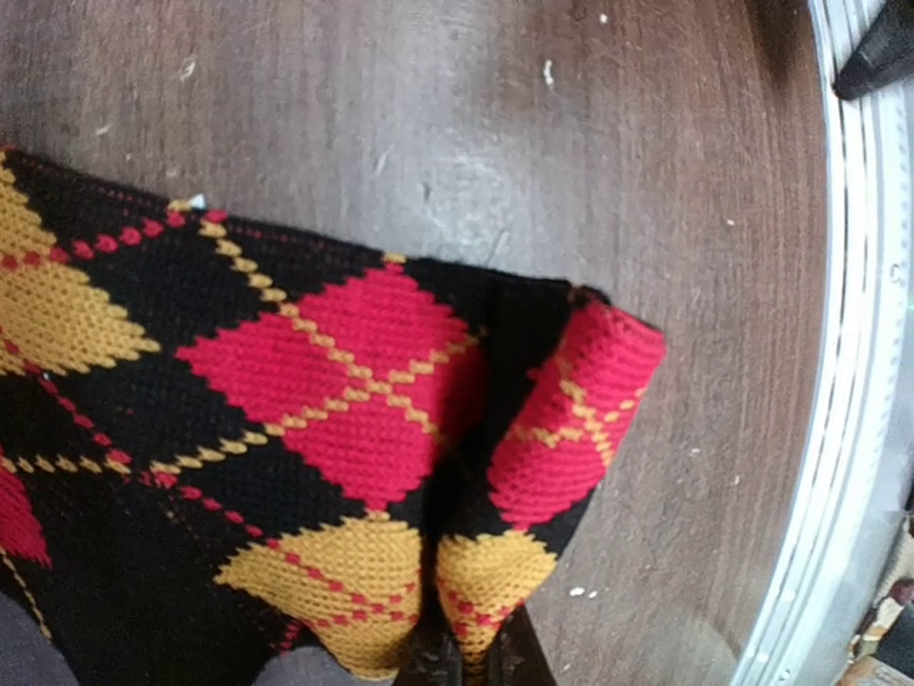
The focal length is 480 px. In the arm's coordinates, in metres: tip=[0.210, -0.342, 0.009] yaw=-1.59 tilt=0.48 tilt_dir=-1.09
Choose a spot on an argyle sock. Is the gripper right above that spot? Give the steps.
Argyle sock: pixel (254, 413)
Going straight down, the gripper lands at: (461, 589)
Offset right in the image ≈ -0.037 m
Offset up in the image ≈ 0.050 m
Image right, in the arm's axes = (cos(yaw), sin(yaw)) = (cos(-1.59), sin(-1.59)) = (-0.019, -1.000)
Image up, in the arm's axes = (-sin(yaw), cos(yaw)) = (1.000, -0.019)
Move = offset right * image right + offset up * image up = -0.037 * (-0.019, -1.000) + 0.050 * (1.000, -0.019) = (0.051, 0.036) m
Goal = tip + move = (0.210, -0.342) + (0.051, 0.036) = (0.261, -0.306) m
Length of the move = sqrt(0.051^2 + 0.036^2) = 0.062 m
Lined up (within 0.02 m)? 0.062 >= 0.02, so no
